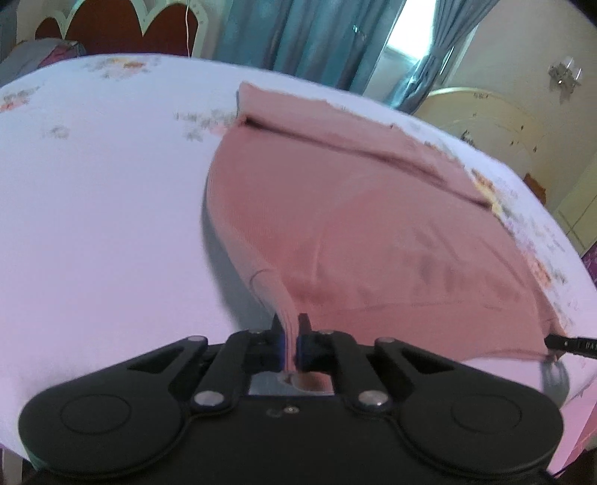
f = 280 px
| the surface at (355, 103) distance from lens | 0.627 metres |
| the surface at (495, 95) z-depth | 1.237 metres |
| the surface at (120, 378) depth value | 0.060 metres |
| distance from camera to the surface at (259, 23) | 1.053 metres |
| deeper of the surface at (283, 253) and the surface at (417, 203) | the surface at (417, 203) |
| the surface at (189, 238) depth (from camera) | 0.189 metres |
